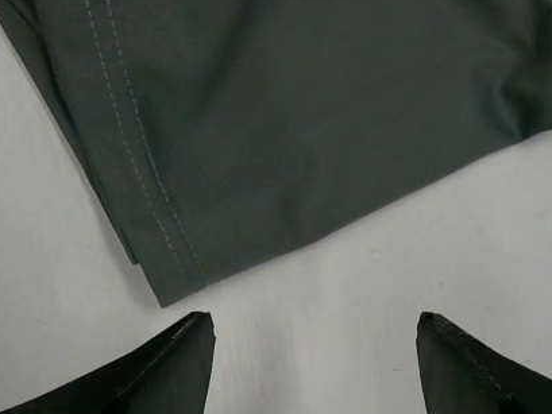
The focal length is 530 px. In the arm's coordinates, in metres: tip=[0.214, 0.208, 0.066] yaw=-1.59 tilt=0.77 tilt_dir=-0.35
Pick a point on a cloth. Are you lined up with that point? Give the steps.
Cloth: at (253, 86)
Spot straight below the gripper: (266, 280)
Gap right in the image ≈ -0.004 m
Gap up in the image ≈ 0.075 m
Image right, in the arm's axes = (cos(yaw), sin(yaw)) = (cos(-1.59), sin(-1.59)) = (-0.019, -1.000)
Image up, in the arm's axes = (-sin(yaw), cos(yaw)) = (1.000, -0.019)
Move = gap right × image right + gap up × image up = -0.004 × (-0.019, -1.000) + 0.075 × (1.000, -0.019) = (0.075, 0.003) m
Goal = tip + move = (0.214, 0.208) + (0.075, 0.003) = (0.289, 0.211) m
Length of the move = √(0.075² + 0.003²) = 0.075 m
Lined up (within 0.02 m)? 0.075 ≥ 0.02, so no
